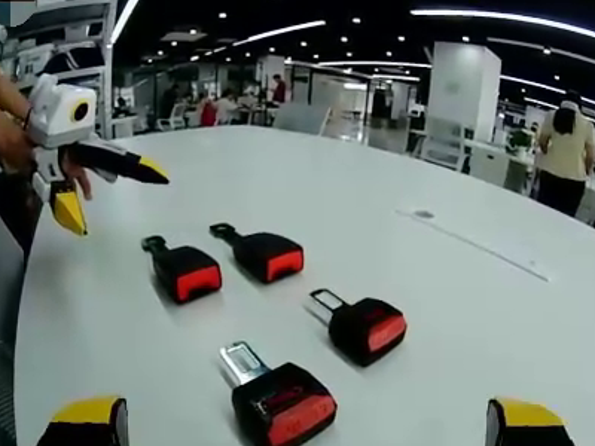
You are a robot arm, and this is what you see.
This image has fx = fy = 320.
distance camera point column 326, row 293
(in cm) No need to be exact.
30 centimetres
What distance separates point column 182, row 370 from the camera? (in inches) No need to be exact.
8 inches
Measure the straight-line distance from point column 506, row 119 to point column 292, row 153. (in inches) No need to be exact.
272 inches
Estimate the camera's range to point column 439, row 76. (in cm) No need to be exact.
450 centimetres
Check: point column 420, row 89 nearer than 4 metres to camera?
No
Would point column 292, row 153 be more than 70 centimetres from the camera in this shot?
Yes
